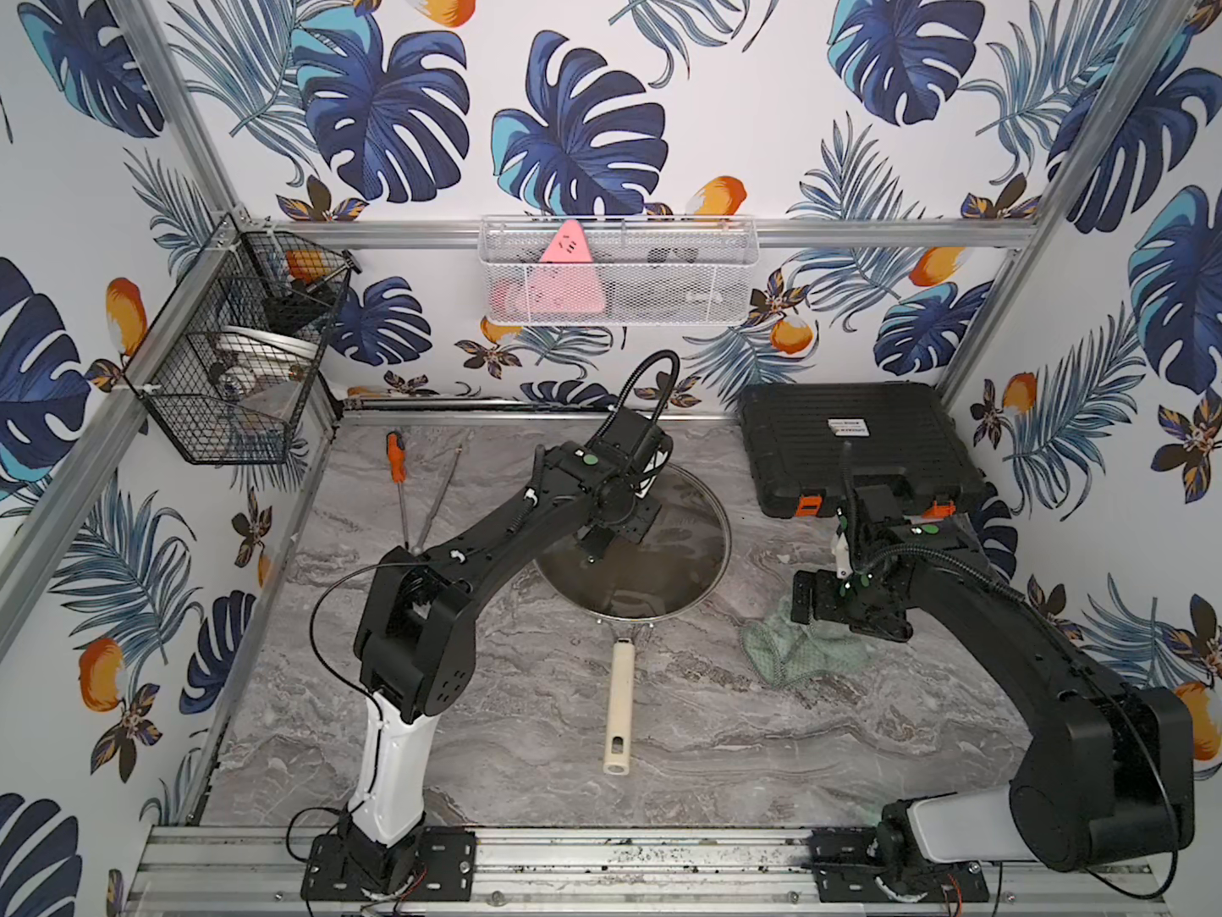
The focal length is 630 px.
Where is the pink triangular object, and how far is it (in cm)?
(566, 280), 88.1 cm
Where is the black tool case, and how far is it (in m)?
(869, 448), 1.114 m
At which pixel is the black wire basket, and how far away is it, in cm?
(244, 333), 80.1 cm
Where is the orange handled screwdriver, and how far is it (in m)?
(395, 450), 1.160 m
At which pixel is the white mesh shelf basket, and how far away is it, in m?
(673, 266), 1.038 m
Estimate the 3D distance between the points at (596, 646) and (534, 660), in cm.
9.4
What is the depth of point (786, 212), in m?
0.942
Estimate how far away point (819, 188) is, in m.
0.910
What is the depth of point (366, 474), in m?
1.154
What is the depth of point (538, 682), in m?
0.910
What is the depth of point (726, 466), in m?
1.174
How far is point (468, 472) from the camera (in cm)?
116.0
